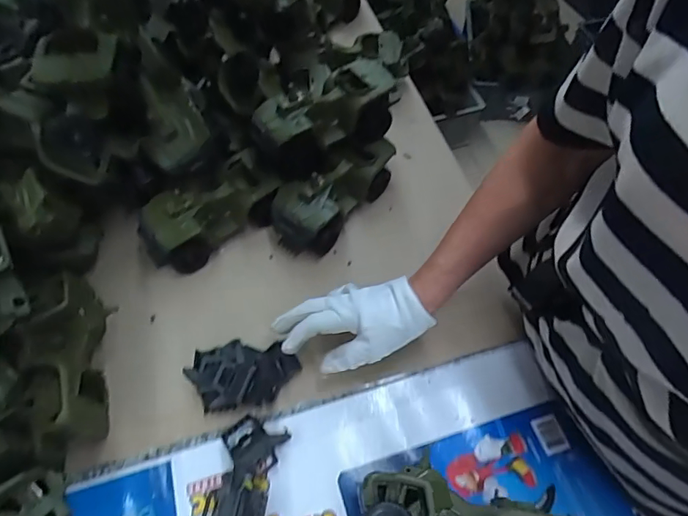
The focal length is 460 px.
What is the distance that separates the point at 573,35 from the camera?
1.66 metres

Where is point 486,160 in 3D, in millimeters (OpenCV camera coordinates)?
(507, -349, 1641)

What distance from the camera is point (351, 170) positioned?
0.57 m

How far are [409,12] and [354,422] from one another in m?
1.32

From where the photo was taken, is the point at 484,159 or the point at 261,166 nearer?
the point at 261,166

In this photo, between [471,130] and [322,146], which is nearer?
[322,146]

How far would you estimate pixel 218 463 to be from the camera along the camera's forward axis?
18.02 inches

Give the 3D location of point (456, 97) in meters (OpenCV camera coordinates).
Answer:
(0.352, -0.500, 1.436)

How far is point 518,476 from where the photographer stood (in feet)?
1.48

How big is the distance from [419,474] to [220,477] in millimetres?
195

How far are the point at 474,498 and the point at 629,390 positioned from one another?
18.3cm

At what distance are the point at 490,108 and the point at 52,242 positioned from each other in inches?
56.07

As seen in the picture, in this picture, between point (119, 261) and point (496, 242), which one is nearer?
point (496, 242)

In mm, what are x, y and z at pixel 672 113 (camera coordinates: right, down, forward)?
(146, -64, 205)

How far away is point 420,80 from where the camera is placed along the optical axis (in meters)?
1.36

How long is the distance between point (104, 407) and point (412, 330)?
0.32 m

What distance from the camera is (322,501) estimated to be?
17.40 inches

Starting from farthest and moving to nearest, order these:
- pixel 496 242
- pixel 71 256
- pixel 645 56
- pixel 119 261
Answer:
pixel 119 261
pixel 71 256
pixel 496 242
pixel 645 56

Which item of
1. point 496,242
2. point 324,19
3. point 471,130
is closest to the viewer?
point 496,242

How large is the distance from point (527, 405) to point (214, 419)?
33.0cm

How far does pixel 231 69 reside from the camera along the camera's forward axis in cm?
55.2

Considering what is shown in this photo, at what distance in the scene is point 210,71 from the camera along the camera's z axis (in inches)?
23.33

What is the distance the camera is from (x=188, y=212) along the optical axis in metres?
0.53
